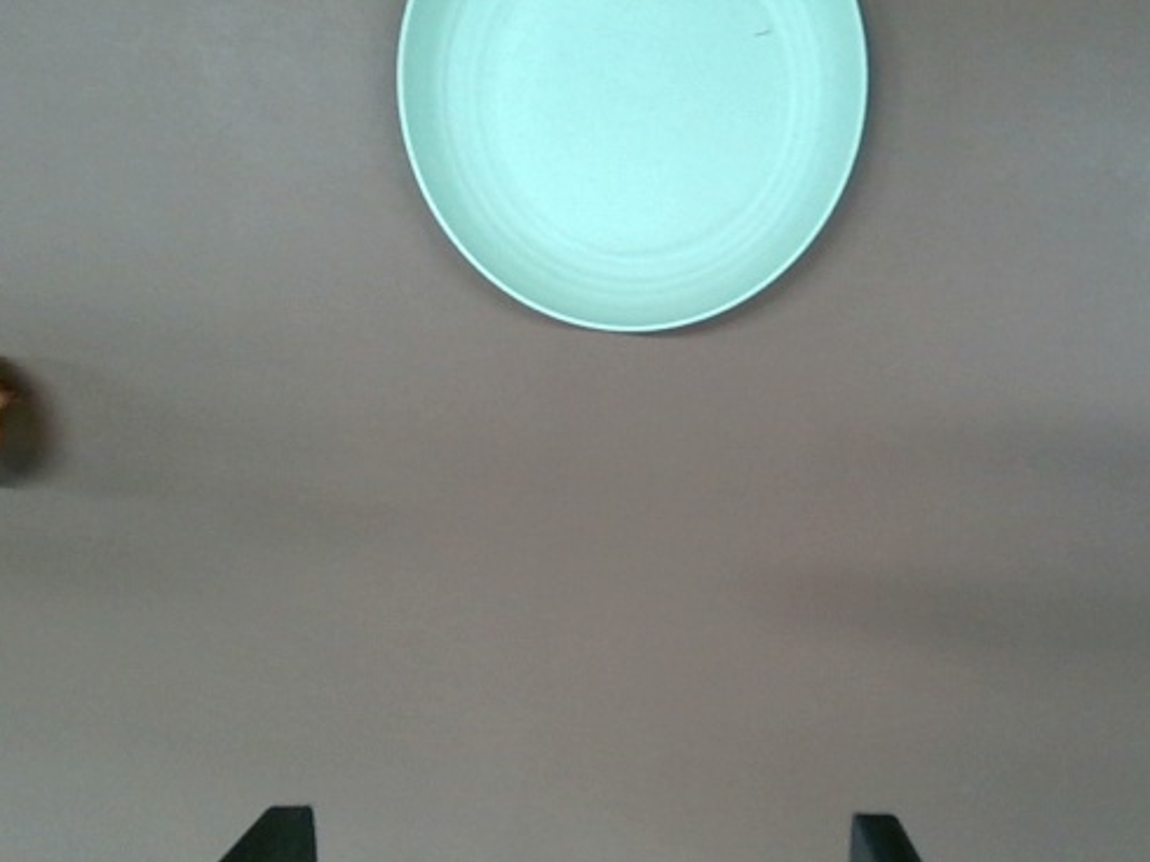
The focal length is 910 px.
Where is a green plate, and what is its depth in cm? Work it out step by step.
Position in the image: (630, 120)
Opposite edges: (402, 133), (862, 133)
Size in pixels = 862 - 402 = 460 px
Actual size ≈ 22.6 cm
Depth = focal length × actual size / size in pixels = 910 × 22.6 / 460 = 44.7 cm
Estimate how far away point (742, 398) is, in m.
0.49
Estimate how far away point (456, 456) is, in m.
0.52
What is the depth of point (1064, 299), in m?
0.46
